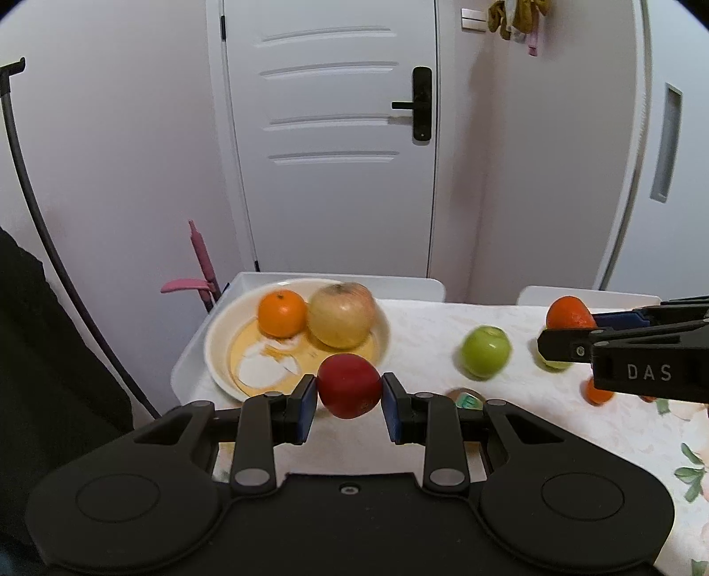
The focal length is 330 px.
**Question:** Tell me the distance between the camera and the surface at (532, 157). Give it in millimeters.
**Answer:** Looks like 673mm.

**Question:** How far back is the surface at (571, 428) relative to the surface at (374, 490), as seen by the camera (millimeters)?
**Answer:** 201mm farther.

**Question:** What distance separates the surface at (625, 387) from the camera (millimeters)?
**Answer:** Roughly 93mm.

**Question:** How far does the surface at (506, 201) lie from the point of view of this shot (millimeters)?
**Answer:** The depth is 900mm.

**Question:** Need depth of the surface at (191, 314) from the camera. Give it in millimeters.
**Answer:** Estimated at 1069mm.

**Question:** Estimate the camera's range to the surface at (383, 305). Give it in millimeters.
**Answer:** Depth: 424mm.

